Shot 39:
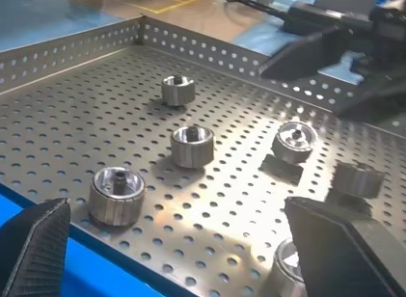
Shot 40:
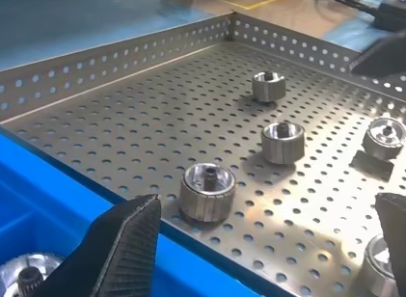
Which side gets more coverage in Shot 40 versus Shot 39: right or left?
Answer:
Left
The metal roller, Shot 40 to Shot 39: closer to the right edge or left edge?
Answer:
Left edge
